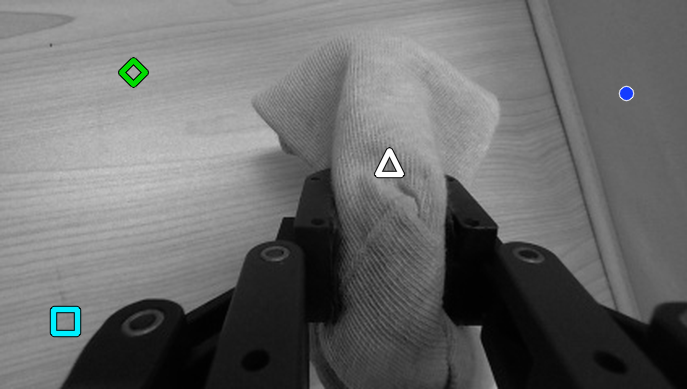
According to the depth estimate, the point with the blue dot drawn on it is one hundred sixty-three millimetres from the camera.
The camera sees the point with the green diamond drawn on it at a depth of one hundred forty-four millimetres.
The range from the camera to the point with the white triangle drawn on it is eighty-six millimetres.
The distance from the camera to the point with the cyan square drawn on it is one hundred twenty-nine millimetres.
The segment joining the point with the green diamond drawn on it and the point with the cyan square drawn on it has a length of one hundred millimetres.
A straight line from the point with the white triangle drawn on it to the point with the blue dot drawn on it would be one hundred forty-eight millimetres long.
